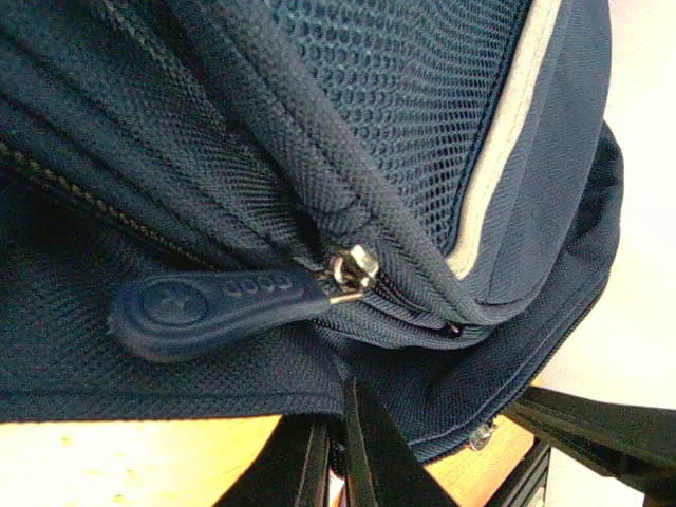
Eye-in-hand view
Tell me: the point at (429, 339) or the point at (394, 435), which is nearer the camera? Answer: The point at (394, 435).
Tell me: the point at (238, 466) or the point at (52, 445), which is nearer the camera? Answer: The point at (52, 445).
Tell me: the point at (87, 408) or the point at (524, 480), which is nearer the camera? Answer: The point at (87, 408).
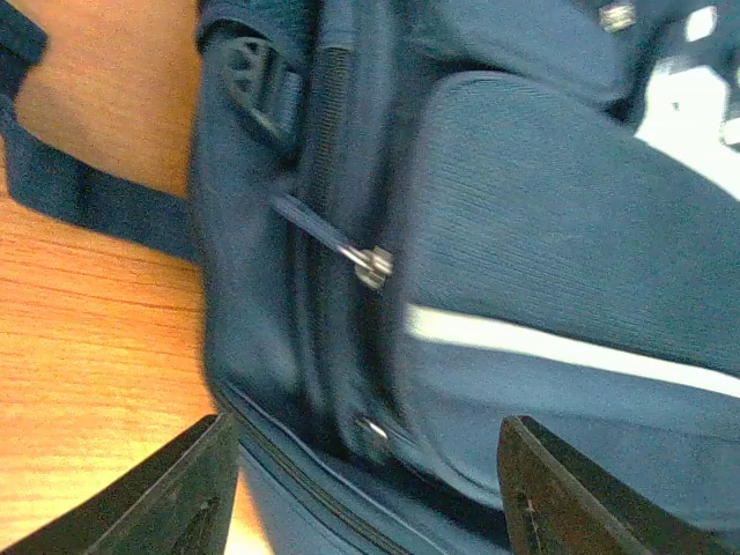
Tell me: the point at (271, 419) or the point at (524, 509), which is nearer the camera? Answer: The point at (524, 509).
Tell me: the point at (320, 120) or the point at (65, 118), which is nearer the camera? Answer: The point at (320, 120).
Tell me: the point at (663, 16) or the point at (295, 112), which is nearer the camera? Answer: The point at (295, 112).
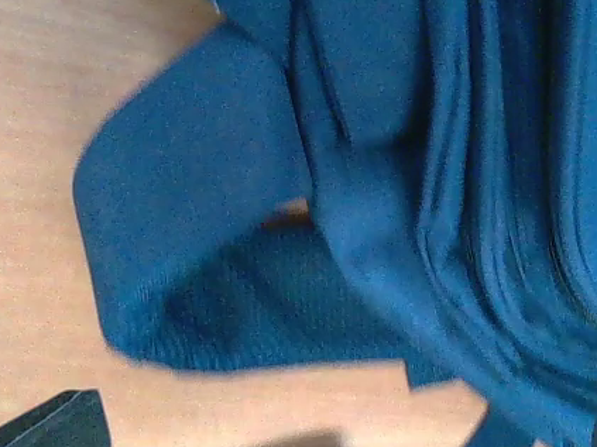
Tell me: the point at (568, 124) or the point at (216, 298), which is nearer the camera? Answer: The point at (568, 124).
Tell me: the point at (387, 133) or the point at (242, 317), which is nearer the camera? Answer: The point at (387, 133).
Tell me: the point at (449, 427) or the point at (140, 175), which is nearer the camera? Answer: The point at (140, 175).
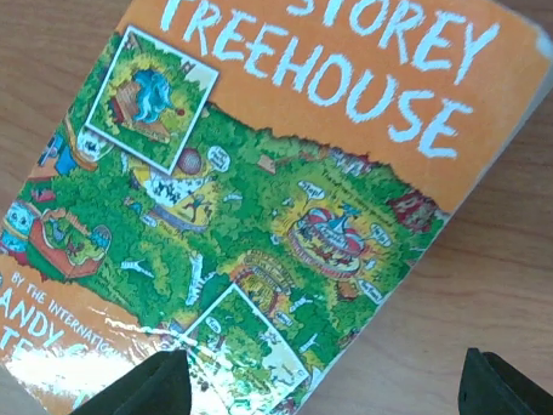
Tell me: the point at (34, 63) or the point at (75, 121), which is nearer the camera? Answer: The point at (75, 121).
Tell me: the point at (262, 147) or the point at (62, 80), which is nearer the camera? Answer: The point at (262, 147).
